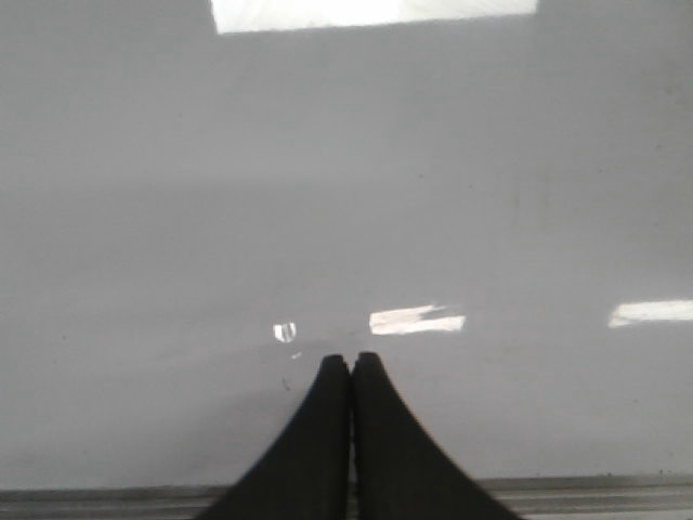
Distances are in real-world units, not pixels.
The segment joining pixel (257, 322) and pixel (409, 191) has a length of two inches.
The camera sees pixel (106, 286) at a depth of six inches.
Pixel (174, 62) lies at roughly six inches from the camera.
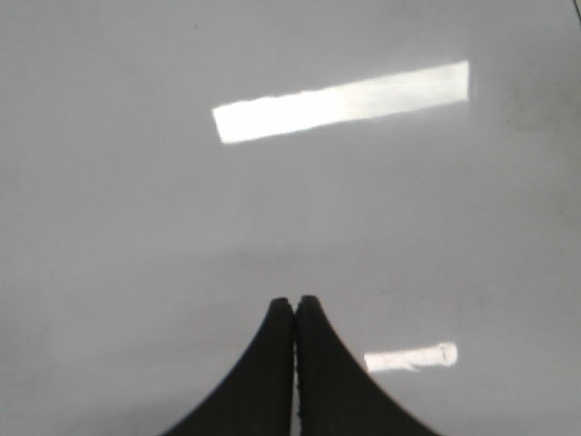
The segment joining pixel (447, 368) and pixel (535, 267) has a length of two inches.
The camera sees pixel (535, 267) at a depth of seven inches.
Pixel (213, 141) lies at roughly eight inches from the camera.
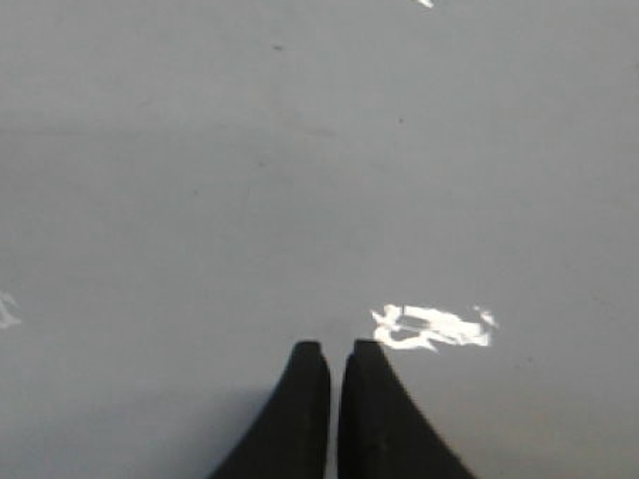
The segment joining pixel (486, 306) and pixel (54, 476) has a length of four inches.
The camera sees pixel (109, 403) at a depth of six inches.
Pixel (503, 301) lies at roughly six inches from the camera.
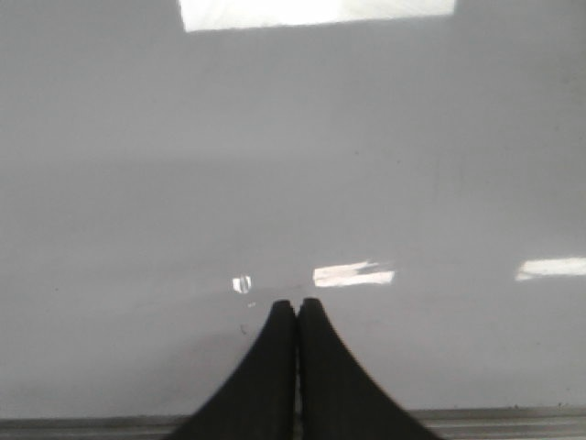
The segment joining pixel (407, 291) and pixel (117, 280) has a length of four inches.
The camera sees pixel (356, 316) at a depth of six inches.
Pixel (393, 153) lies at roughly six inches from the camera.
